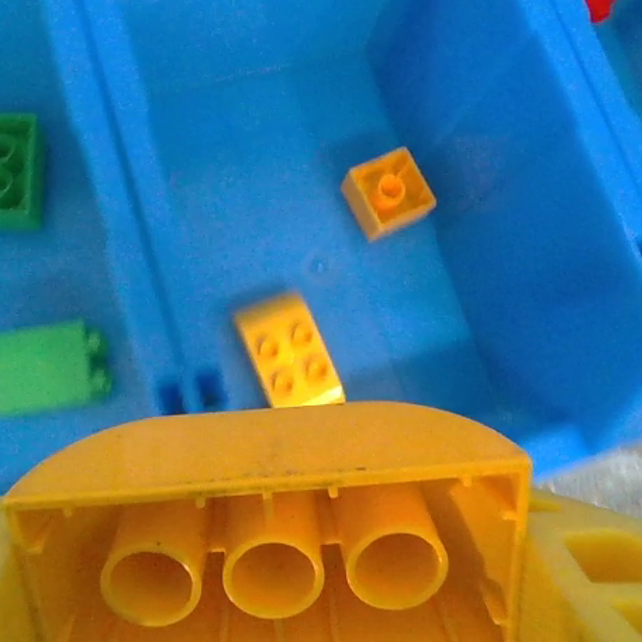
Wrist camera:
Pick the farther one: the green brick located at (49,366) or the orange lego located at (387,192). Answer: orange lego
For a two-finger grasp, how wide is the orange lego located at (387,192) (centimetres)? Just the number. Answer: 4
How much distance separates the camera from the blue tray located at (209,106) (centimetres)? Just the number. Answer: 28
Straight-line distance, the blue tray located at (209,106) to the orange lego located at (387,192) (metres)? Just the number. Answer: 0.10
